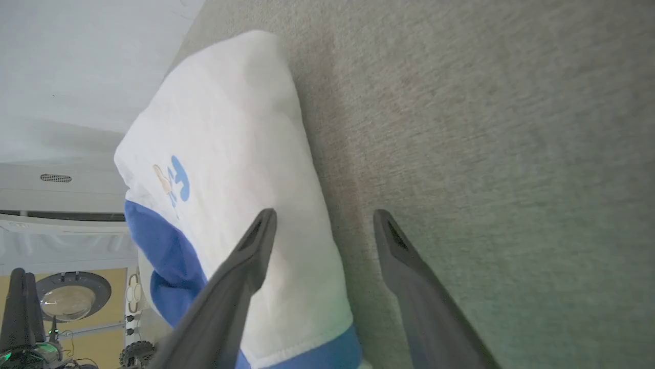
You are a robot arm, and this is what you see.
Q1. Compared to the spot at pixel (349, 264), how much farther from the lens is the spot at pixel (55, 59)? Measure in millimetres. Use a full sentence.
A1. The distance from the camera to the spot at pixel (55, 59) exceeds that to the spot at pixel (349, 264) by 459 mm.

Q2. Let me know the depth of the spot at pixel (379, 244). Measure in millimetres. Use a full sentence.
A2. The distance from the camera to the spot at pixel (379, 244) is 95 mm.

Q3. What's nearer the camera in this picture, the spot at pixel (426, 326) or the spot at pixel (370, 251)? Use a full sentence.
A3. Of the spot at pixel (426, 326) and the spot at pixel (370, 251), the one in front from the camera's view is the spot at pixel (426, 326).

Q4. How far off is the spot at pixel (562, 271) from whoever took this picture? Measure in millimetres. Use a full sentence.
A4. The camera is separated from the spot at pixel (562, 271) by 76 mm.

